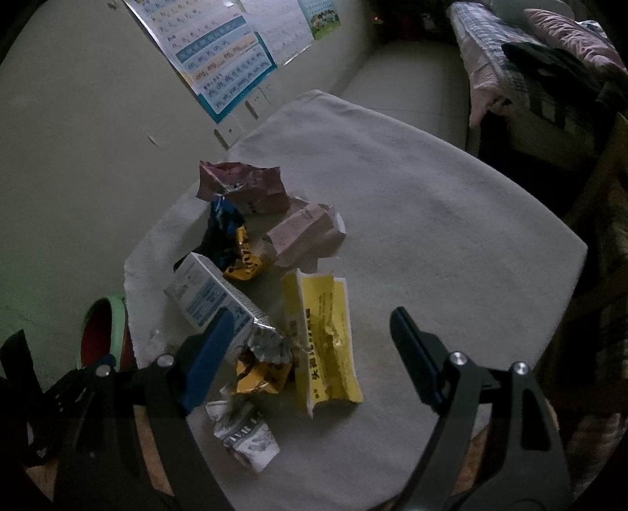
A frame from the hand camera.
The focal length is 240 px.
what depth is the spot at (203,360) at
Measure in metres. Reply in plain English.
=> Relative to the camera, the spot at (203,360) sits at a depth of 0.076 metres.
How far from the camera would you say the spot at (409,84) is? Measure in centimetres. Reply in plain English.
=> The spot at (409,84) lies at roughly 107.8 centimetres from the camera.
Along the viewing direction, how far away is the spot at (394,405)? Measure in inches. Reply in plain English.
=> From where the picture was taken, the spot at (394,405) is about 6.2 inches away.
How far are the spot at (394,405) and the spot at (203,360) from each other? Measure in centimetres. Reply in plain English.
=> Going straight from the spot at (394,405) to the spot at (203,360) covers 16.0 centimetres.
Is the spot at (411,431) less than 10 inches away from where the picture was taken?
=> yes
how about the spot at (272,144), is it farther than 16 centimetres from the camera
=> yes
